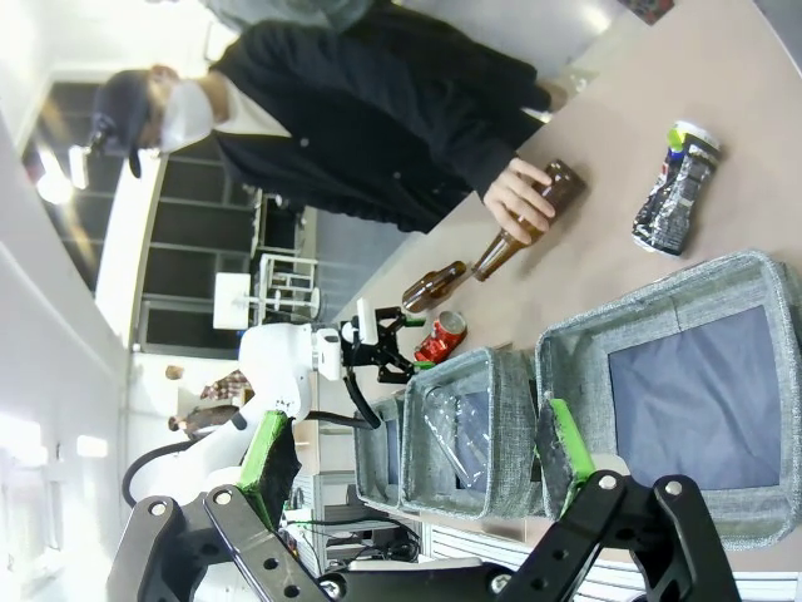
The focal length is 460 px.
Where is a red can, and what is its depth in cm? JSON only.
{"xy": [449, 331], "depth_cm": 78.5}
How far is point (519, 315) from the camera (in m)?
0.657
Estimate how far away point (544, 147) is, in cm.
62.0
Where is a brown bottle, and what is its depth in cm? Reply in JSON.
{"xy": [567, 187], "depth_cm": 54.7}
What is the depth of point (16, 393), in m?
2.009
